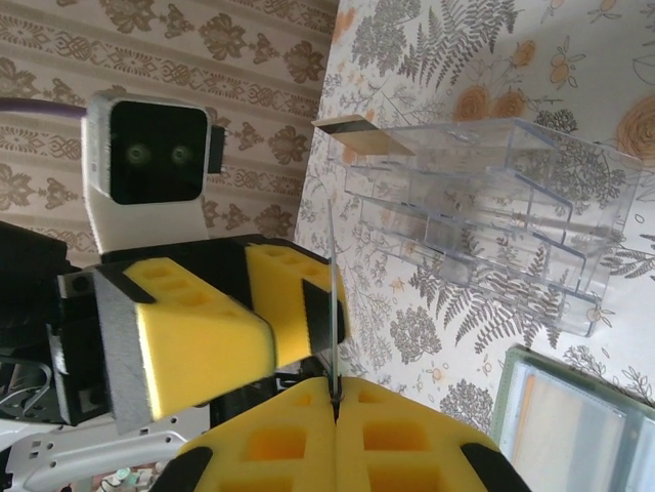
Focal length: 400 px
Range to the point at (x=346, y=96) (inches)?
21.7
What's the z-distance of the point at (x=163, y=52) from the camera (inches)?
23.4
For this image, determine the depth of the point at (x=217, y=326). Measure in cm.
11.0
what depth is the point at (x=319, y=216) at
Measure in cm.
59.4
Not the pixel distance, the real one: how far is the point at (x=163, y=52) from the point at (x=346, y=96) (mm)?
289
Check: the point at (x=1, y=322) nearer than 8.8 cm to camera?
no
